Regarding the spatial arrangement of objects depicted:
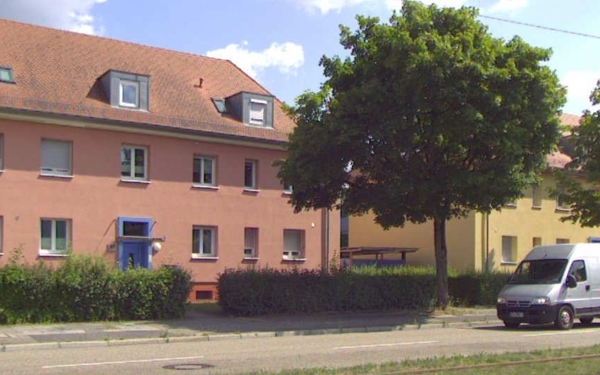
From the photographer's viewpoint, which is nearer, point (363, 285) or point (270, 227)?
point (363, 285)

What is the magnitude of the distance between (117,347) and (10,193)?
13460mm

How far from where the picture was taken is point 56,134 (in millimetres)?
25831

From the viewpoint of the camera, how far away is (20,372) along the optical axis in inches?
363

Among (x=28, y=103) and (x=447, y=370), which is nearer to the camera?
(x=447, y=370)

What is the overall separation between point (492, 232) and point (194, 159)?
15863mm

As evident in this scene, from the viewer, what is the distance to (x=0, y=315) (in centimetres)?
1792

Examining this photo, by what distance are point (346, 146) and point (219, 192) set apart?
8812 mm

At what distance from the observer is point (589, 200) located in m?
34.3

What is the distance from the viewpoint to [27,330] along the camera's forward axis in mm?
15325

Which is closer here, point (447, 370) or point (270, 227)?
point (447, 370)

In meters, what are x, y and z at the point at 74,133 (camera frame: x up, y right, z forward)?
(1.96, -8.57, 25.98)

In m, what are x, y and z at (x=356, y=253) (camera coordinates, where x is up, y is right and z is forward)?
(-3.21, 2.80, 34.86)

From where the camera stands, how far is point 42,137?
83.8 feet

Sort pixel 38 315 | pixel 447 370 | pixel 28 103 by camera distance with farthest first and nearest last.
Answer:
pixel 28 103 > pixel 38 315 > pixel 447 370

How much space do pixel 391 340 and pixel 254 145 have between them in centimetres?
1736

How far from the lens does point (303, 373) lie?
7872mm

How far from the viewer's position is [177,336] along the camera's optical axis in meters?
15.6

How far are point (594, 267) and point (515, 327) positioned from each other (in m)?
4.63

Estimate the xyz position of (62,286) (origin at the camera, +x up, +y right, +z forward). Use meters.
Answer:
(-2.64, -6.62, 18.76)

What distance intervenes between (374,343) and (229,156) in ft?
56.5

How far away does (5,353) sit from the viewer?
1180 centimetres

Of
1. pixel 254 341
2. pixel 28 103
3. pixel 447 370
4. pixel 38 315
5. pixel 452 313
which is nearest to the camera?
pixel 447 370
